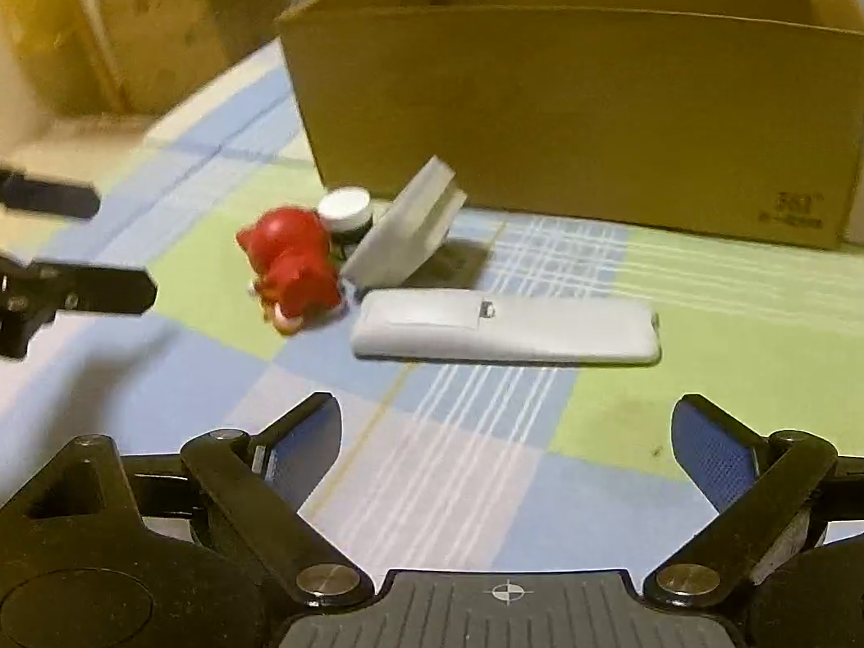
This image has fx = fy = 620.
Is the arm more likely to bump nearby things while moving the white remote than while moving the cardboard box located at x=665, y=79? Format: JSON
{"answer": "no"}
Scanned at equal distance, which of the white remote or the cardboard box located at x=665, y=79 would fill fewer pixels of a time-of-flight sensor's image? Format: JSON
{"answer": "the white remote"}
